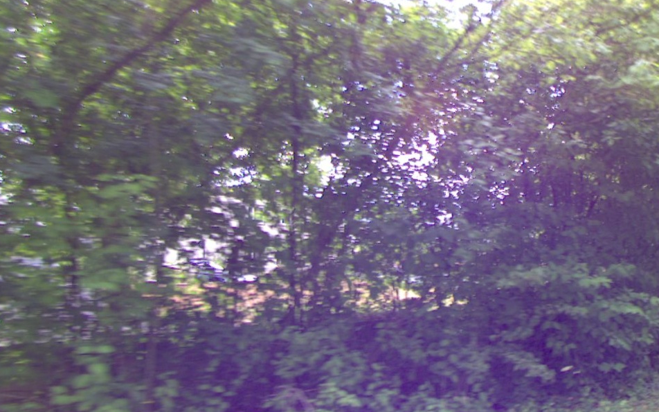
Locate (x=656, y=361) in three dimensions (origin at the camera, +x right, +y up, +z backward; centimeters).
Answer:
(371, -170, -732)

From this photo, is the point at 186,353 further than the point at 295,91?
No

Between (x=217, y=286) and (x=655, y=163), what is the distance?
3.53 metres

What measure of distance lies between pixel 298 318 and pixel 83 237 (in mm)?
1784

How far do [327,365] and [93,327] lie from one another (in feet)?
12.1

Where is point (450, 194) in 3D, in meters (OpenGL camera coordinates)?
(1.03, 0.09, -5.78)

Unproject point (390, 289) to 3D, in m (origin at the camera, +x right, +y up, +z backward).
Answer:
(0.59, -0.77, -6.54)

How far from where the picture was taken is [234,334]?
15.9 ft

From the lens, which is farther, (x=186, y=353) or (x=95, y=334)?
(x=186, y=353)

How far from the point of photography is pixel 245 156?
5.71 meters

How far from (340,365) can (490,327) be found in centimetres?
218

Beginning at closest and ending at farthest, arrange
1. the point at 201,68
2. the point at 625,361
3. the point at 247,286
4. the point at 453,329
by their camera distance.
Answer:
the point at 201,68, the point at 247,286, the point at 453,329, the point at 625,361

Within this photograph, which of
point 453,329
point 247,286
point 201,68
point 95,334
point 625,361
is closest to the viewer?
point 201,68

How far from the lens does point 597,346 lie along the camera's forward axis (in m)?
6.45

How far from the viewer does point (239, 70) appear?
4016 mm

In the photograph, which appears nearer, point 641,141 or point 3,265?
point 3,265

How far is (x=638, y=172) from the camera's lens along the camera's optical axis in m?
5.91

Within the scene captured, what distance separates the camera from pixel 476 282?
533 cm

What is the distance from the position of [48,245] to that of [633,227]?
496 centimetres

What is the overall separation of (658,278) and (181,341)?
14.7 ft

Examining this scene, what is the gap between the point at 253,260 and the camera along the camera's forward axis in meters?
5.47

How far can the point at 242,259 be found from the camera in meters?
5.55

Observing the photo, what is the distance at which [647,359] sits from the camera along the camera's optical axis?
22.7ft
